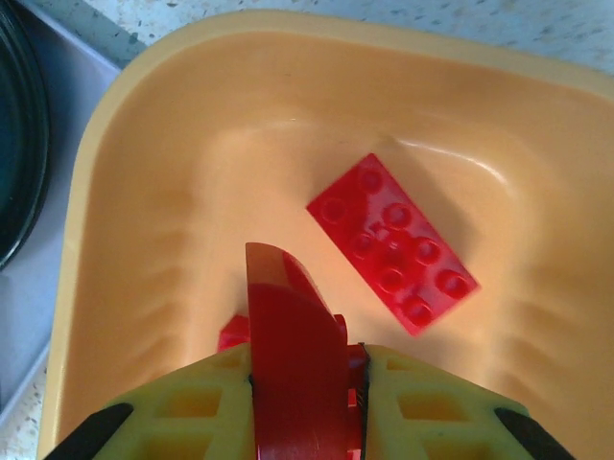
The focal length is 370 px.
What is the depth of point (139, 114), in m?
0.099
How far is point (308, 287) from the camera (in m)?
0.078
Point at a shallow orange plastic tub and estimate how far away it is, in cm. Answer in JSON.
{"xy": [125, 192], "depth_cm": 11.0}
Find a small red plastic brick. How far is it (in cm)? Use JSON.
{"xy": [293, 335], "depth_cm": 7.3}
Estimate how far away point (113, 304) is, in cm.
11.8
